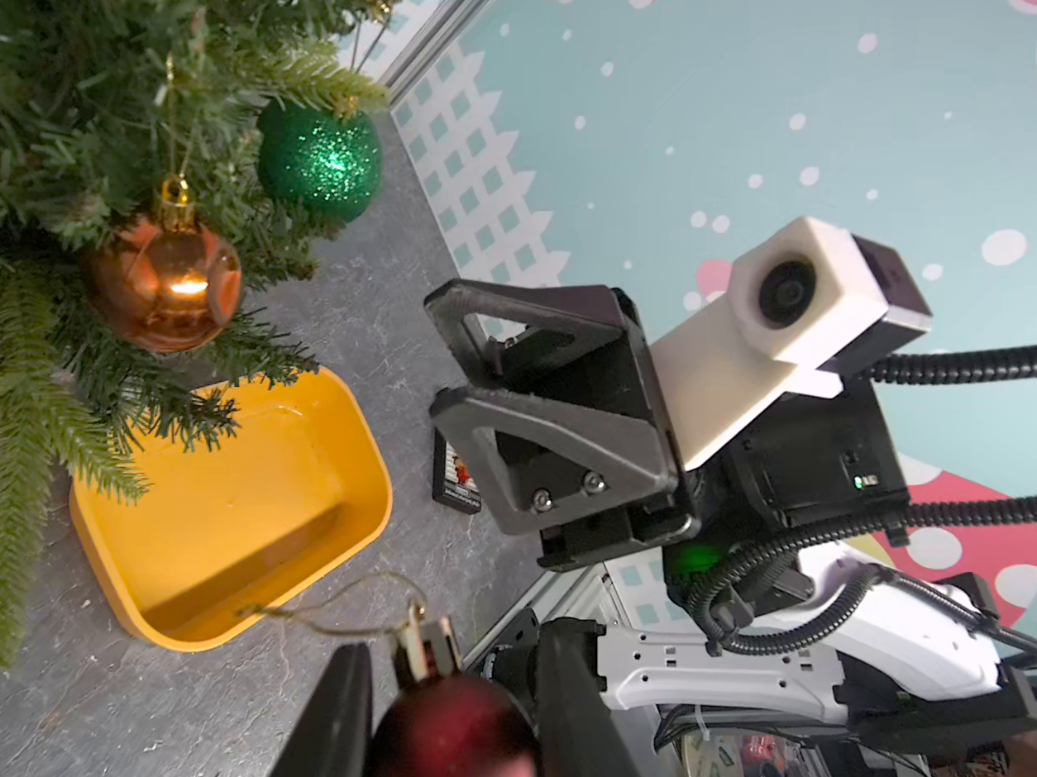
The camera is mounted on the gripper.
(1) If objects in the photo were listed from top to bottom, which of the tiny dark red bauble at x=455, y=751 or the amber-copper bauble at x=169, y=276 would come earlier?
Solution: The amber-copper bauble
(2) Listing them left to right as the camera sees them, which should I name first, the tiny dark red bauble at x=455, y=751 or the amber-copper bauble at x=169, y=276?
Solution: The amber-copper bauble
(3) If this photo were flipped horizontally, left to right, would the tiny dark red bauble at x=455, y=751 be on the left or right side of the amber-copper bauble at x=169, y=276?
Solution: Left
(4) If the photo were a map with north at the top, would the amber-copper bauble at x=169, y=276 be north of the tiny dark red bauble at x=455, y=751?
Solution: Yes
